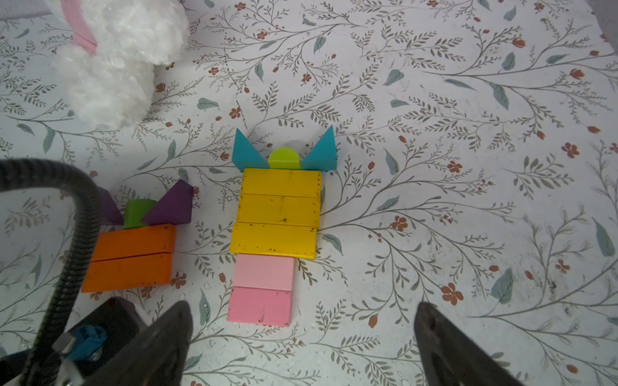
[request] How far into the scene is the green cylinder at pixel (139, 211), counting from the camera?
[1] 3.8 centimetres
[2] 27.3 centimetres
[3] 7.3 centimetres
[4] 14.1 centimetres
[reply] [2] 27.3 centimetres
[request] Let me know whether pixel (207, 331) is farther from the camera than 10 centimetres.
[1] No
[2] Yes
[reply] [2] Yes
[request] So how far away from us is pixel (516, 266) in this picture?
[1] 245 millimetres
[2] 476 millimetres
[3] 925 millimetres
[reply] [1] 245 millimetres
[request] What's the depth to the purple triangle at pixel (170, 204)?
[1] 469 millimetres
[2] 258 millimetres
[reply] [2] 258 millimetres
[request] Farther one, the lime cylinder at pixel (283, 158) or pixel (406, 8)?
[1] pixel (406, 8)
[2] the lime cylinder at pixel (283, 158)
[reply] [1] pixel (406, 8)
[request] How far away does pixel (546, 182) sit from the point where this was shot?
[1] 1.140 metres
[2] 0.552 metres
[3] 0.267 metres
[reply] [3] 0.267 metres
